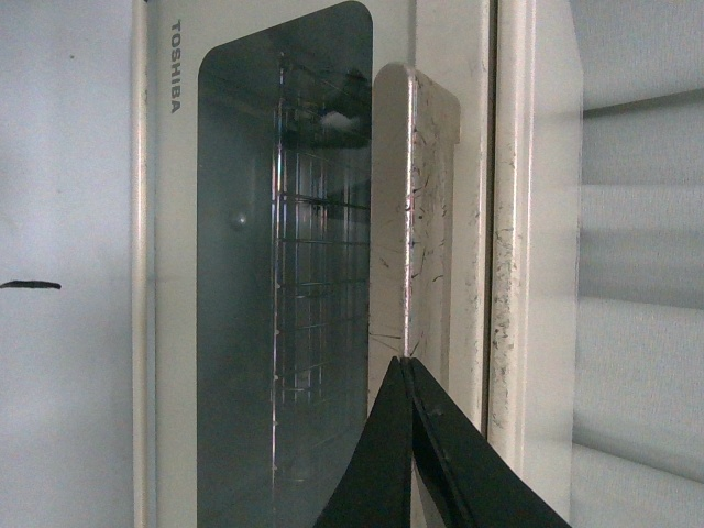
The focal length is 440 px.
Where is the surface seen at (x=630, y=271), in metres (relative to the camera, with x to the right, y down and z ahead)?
(0.175, 0.001, 0.274)

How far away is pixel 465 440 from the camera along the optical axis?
7.1cm

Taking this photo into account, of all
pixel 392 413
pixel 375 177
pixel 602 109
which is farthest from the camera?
pixel 602 109

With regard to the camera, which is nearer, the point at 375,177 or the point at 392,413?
the point at 392,413

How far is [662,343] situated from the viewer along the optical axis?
255 millimetres

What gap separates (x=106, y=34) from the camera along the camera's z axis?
0.22 m

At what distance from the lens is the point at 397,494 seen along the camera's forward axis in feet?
0.20

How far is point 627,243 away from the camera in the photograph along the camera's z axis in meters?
0.27

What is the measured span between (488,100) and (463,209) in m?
0.03

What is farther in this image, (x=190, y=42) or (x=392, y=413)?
(x=190, y=42)

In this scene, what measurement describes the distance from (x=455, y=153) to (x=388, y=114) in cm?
2.4

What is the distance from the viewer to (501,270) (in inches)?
4.40

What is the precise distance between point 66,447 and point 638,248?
0.34m

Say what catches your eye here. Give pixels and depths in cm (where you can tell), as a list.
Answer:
- beige bar handle [422,198]: 9.9 cm
- wire rack [319,253]

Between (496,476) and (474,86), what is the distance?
0.09m

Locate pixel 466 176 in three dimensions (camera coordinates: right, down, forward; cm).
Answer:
(2.9, -2.3, 11.0)

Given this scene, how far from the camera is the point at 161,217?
0.21m

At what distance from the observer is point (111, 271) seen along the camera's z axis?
0.23 meters
